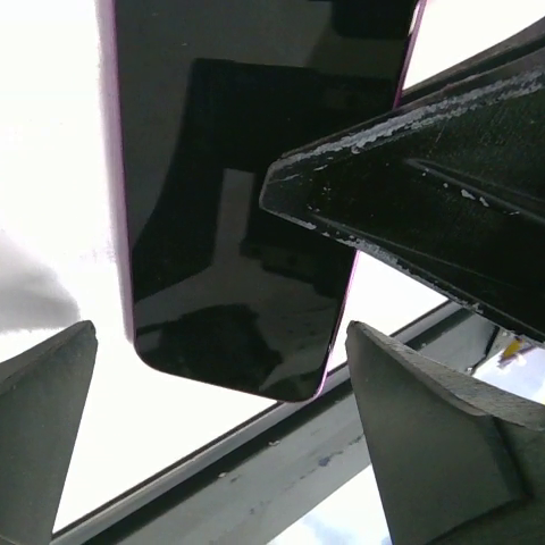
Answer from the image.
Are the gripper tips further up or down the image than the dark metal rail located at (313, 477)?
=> Up
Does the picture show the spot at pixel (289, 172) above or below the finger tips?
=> Above
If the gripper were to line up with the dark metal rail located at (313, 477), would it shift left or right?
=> Right
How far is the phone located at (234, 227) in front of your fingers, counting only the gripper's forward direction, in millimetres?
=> 10 mm
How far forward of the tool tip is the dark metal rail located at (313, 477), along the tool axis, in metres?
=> 0.016 m
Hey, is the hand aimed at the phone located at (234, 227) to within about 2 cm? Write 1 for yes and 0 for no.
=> 0
